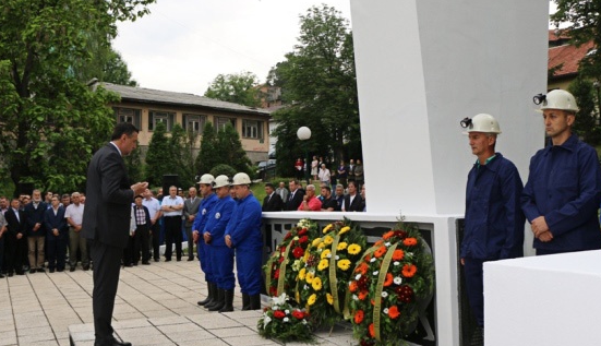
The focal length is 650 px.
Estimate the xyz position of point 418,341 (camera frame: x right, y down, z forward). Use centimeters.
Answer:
(94, 134, 520)

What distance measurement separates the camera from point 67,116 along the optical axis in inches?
799

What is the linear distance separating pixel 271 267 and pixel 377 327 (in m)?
2.28

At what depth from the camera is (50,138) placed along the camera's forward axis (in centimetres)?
2022

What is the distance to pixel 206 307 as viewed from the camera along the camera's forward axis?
895cm

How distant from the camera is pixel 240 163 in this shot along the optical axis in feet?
134

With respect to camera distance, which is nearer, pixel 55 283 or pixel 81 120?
pixel 55 283

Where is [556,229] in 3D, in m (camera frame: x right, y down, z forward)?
(1.59, 0.35, 4.05)

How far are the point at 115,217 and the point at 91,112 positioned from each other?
17295mm

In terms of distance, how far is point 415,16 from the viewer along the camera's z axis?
18.2 ft

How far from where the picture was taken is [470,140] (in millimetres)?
4759

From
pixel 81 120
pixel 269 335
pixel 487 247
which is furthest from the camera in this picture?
pixel 81 120

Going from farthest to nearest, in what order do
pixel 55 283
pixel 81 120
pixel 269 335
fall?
pixel 81 120
pixel 55 283
pixel 269 335

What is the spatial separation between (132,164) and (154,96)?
46.0 feet

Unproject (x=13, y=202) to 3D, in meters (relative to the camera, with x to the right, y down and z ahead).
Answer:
(-6.49, 0.67, 14.67)

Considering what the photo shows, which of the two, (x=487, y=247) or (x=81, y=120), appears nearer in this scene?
(x=487, y=247)

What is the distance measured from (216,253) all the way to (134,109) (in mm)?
38557

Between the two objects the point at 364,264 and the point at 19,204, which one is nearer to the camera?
the point at 364,264

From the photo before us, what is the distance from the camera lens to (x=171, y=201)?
16.6m

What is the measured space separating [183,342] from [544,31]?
4258 mm

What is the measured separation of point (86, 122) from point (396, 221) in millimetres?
17936

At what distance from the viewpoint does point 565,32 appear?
81.0ft

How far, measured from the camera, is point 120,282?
12.2 metres
